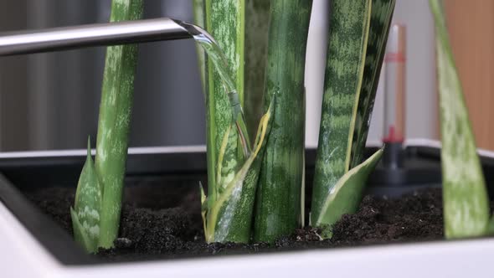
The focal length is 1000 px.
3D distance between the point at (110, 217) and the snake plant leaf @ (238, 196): 8.7 cm
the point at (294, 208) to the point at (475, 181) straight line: 15.1 cm
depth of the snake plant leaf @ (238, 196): 54.5 cm
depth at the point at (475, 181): 45.6 cm
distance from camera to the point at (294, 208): 58.5 cm
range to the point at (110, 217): 58.6 cm
